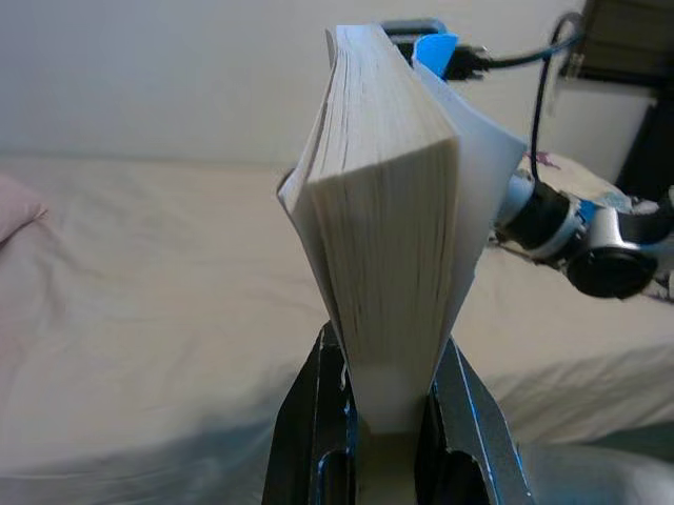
whether the surface at (51, 267) is farther from the viewer than the surface at (399, 435)
Reply YES or NO.
Answer: YES.
Distance, the surface at (51, 267) to the surface at (33, 298)? [centimeters] Just the number.
Answer: 8.5
what depth is the surface at (33, 298) at
[centimeters] Just the number.
Answer: 60.7
